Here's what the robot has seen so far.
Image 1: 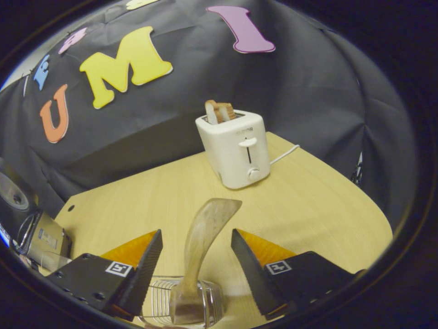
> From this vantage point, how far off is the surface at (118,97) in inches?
around 16.1 inches
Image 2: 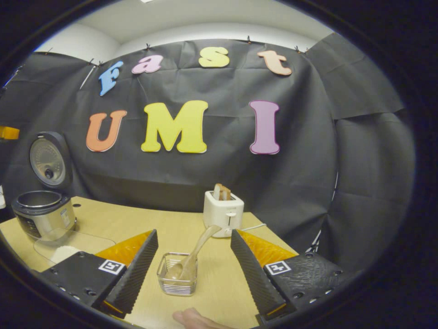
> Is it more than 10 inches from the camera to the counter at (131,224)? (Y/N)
Y
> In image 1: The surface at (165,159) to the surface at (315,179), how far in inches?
around 20.3 inches
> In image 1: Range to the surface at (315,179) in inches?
around 12.0 inches
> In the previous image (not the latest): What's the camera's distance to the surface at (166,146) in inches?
around 21.1 inches
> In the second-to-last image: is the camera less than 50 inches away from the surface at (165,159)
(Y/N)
Y
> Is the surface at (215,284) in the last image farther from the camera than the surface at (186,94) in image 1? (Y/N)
N
